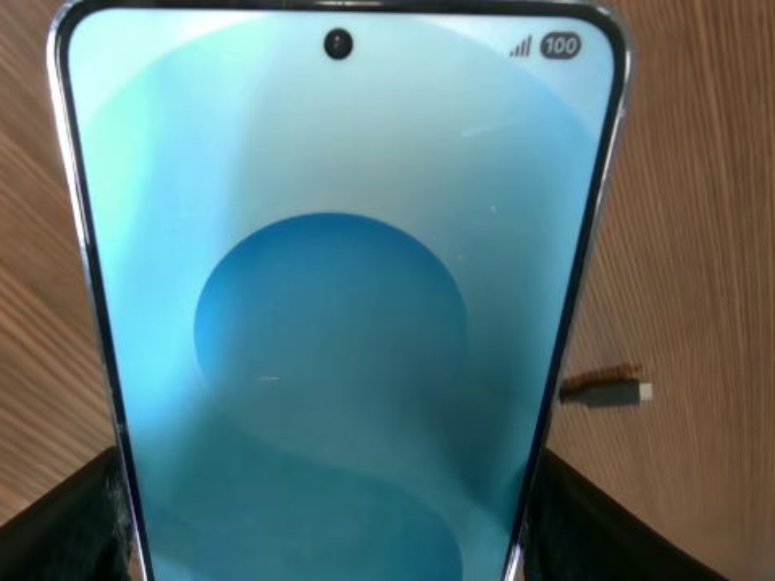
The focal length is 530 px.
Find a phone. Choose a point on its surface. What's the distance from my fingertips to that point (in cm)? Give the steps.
Where the fingertips would meet: at (328, 477), depth ≈ 9.5 cm
Phone: at (338, 154), depth ≈ 6.8 cm
Ahead = object depth − fingertip depth = 6.8 − 9.5 = -2.7 cm
Right of the fingertips ≈ 0.2 cm
Down from the fingertips ≈ -5.2 cm
Distance = √(ahead² + right² + down²) = √((-2.7)² + 0.2² + (-5.2)²) = 5.9 cm
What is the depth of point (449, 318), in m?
0.08
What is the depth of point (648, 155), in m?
0.17
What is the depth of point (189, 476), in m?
0.09
